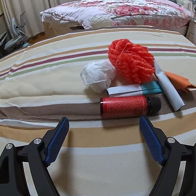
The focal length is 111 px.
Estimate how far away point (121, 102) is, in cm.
11.6
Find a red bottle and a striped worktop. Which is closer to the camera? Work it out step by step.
Red bottle: pixel (124, 106), depth ≈ 11.4 cm
Striped worktop: pixel (30, 80), depth ≈ 18.4 cm
Comparison: 11.4 < 18.4
Answer: red bottle
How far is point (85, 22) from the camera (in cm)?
44.5
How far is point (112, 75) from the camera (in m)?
0.147
